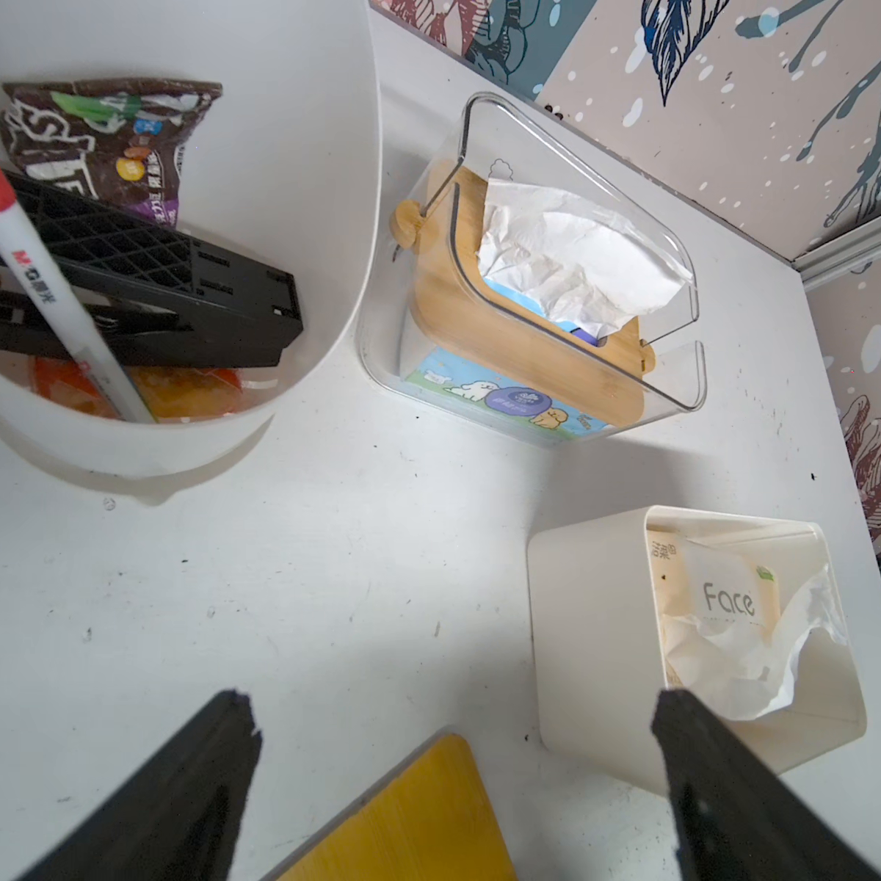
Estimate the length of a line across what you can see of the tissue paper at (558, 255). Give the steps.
True size ≈ 11.7 cm
Edge pixels: (484, 222), (666, 303)
Size in pixels = √((666 - 484)² + (303 - 222)²) = 199 px
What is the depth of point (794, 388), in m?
0.638
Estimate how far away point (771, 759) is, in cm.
27.4
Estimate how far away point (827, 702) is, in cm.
33.6
